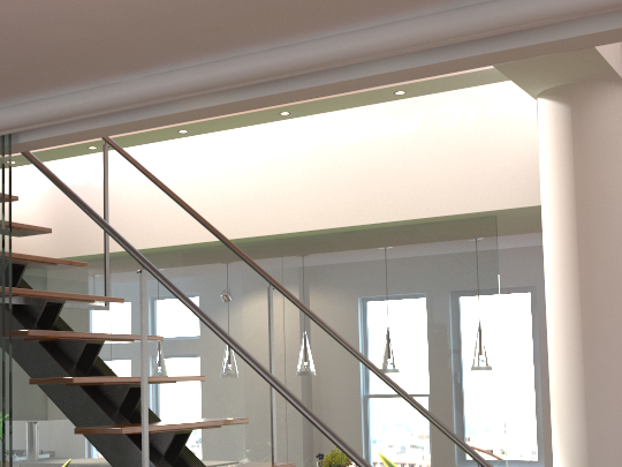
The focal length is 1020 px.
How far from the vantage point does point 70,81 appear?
9.53ft

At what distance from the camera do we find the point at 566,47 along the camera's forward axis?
2.53 meters

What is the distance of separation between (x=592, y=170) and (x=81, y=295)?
201 centimetres

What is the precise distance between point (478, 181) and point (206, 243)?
1613 millimetres

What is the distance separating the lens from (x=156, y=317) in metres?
5.92

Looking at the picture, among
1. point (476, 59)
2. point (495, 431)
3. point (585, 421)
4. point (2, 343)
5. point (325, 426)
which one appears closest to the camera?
point (476, 59)

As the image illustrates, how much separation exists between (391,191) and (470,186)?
41 centimetres

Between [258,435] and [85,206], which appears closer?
[85,206]

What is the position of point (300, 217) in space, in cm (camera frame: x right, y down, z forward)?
(-6, -8, 536)

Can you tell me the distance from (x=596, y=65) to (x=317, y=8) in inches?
64.2

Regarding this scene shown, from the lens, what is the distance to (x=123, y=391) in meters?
3.61

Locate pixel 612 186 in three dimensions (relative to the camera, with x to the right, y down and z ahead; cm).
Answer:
(111, -17, 386)

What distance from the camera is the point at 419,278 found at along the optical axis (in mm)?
5165

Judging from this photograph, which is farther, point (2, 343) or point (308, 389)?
point (308, 389)

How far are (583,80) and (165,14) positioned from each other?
2.00m

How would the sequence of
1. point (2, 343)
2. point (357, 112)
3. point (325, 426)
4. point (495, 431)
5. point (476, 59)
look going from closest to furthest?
point (476, 59), point (325, 426), point (2, 343), point (495, 431), point (357, 112)

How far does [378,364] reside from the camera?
17.1 ft

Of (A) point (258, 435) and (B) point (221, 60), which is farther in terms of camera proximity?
(A) point (258, 435)

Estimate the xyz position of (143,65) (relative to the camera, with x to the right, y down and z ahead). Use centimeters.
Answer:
(-45, -45, 278)

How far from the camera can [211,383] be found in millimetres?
5684

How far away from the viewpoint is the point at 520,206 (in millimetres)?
4812

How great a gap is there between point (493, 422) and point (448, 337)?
47 cm

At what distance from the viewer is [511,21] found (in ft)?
7.78
